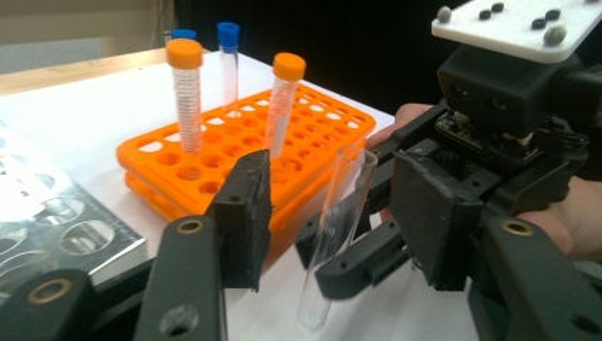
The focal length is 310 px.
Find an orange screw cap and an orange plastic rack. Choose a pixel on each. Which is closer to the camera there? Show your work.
Orange screw cap: pixel (185, 49), depth ≈ 18.4 cm
Orange plastic rack: pixel (176, 178), depth ≈ 21.2 cm
Depths: 18.4 < 21.2
Closer: orange screw cap
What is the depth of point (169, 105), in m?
0.384
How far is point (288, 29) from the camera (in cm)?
120.9
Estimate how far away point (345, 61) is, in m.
1.129
